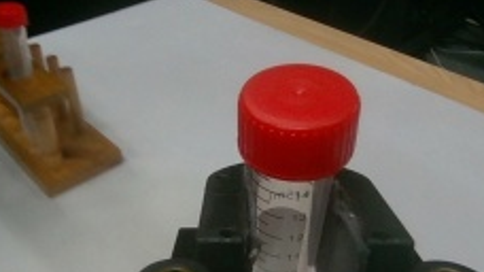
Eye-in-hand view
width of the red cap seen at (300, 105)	0.8 inches
